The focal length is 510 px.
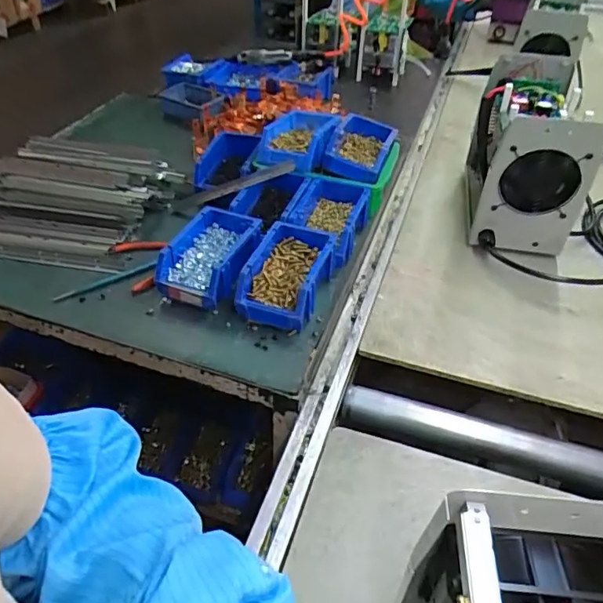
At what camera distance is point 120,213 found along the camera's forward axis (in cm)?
86.7

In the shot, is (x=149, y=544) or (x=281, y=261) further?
(x=281, y=261)

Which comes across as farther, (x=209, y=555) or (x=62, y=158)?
(x=62, y=158)

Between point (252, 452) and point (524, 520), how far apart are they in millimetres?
716

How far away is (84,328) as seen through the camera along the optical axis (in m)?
0.711

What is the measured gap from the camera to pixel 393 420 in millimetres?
675

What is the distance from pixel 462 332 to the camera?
75.9cm

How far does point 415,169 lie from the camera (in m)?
1.117

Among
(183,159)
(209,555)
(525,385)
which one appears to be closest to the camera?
(209,555)

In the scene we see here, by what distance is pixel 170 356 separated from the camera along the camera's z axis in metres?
0.677

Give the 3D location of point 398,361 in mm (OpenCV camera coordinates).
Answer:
(135, 82, 708)

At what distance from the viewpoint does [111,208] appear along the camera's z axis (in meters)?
0.869

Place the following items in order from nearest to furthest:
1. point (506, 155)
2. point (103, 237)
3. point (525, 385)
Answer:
point (525, 385) < point (506, 155) < point (103, 237)

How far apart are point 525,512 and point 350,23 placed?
1.334 meters

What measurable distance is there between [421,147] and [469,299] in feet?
1.664

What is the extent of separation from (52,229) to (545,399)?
800 millimetres

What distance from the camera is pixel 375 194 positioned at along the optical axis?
0.888m

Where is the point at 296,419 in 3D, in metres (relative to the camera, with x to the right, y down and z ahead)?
(-0.006, 0.149, 0.643)

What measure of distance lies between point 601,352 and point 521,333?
0.345ft

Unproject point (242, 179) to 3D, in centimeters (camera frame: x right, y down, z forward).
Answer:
(-10.1, -21.0, 87.8)

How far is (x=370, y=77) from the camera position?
1.491 meters

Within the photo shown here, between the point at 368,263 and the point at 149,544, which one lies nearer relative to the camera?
the point at 149,544

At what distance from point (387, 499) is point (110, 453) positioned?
0.340 m
